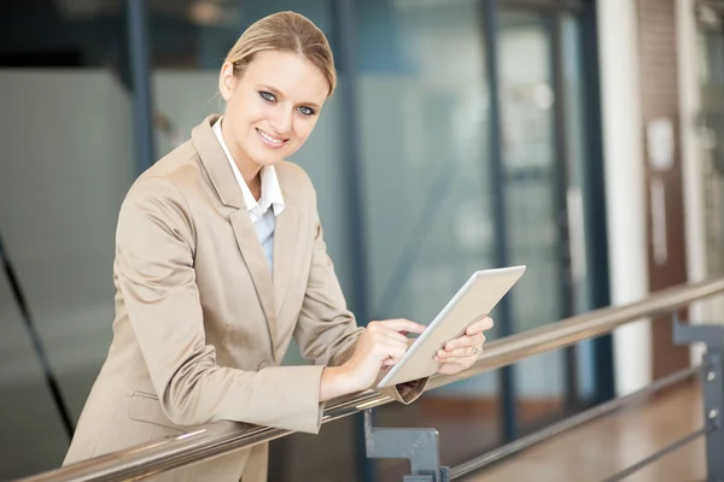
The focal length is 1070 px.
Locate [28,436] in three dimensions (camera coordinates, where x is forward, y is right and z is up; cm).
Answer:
(305, -95, -56)

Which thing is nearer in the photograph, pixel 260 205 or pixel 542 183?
pixel 260 205

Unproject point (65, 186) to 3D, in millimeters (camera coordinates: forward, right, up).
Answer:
(3191, -883, 164)

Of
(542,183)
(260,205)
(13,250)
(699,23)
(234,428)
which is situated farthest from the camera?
(699,23)

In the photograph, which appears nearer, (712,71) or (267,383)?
(267,383)

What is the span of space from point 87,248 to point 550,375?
328 centimetres

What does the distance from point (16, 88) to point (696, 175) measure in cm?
504

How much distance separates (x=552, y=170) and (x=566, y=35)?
790 millimetres

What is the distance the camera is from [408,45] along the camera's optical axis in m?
4.77

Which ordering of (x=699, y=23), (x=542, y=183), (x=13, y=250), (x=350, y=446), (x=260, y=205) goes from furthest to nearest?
1. (x=699, y=23)
2. (x=542, y=183)
3. (x=350, y=446)
4. (x=13, y=250)
5. (x=260, y=205)

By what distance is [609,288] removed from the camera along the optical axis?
250 inches

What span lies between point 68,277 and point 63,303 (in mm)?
78

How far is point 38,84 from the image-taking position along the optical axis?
3.10m

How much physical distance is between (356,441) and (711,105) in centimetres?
421

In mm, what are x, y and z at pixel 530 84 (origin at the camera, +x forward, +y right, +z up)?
(5711, 898, 834)

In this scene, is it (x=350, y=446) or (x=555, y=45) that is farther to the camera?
(x=555, y=45)

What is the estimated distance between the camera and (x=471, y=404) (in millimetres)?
5156

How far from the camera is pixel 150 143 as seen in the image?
3424 mm

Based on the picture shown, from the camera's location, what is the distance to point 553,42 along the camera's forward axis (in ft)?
19.5

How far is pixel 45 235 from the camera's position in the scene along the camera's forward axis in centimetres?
312

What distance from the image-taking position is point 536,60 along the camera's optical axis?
577cm

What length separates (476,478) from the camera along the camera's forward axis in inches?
197

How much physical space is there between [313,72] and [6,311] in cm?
167
